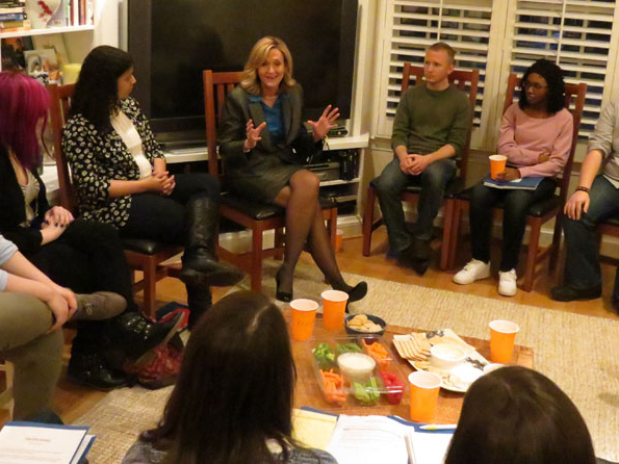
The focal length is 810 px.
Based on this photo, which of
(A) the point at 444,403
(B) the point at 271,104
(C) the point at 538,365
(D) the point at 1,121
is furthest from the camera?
(B) the point at 271,104

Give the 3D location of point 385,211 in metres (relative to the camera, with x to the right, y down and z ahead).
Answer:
(0.38, -0.10, 4.06)

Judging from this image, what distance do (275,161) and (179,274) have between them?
2.43ft

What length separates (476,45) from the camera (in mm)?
4288

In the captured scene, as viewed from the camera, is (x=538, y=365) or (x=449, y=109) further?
(x=449, y=109)

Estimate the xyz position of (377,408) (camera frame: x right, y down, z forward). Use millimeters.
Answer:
(177, 462, 2132)

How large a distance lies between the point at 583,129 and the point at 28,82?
9.22 ft

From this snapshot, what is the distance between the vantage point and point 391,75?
4466mm

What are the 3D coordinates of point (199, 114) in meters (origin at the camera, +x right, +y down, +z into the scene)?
(-0.54, -0.57, 3.96)

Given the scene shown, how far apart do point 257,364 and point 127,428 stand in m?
1.49

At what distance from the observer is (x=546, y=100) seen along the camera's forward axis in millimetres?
3933

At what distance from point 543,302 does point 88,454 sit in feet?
7.31

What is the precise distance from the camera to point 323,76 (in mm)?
4246

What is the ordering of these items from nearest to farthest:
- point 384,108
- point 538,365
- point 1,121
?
1. point 1,121
2. point 538,365
3. point 384,108

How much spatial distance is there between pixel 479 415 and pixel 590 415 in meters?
1.88

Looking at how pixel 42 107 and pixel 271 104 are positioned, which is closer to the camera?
pixel 42 107

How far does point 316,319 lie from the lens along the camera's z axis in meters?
2.61

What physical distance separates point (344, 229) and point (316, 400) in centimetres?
247

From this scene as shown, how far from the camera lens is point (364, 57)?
440cm

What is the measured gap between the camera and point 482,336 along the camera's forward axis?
336 cm

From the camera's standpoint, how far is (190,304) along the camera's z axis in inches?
131

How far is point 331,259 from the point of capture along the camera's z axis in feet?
11.9

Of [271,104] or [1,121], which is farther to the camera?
[271,104]
